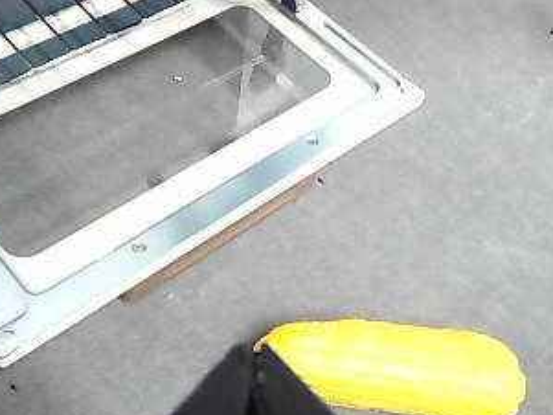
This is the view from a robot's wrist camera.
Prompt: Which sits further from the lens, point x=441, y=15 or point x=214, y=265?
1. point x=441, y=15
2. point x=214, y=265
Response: 1

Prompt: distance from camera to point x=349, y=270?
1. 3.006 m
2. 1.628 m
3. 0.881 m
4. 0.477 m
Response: 4

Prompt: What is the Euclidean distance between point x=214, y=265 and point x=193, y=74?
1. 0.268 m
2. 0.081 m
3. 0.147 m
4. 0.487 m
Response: 3

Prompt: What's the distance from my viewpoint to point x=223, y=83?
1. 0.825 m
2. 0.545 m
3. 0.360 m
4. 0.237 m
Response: 2

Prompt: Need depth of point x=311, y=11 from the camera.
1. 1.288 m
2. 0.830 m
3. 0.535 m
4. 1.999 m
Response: 3

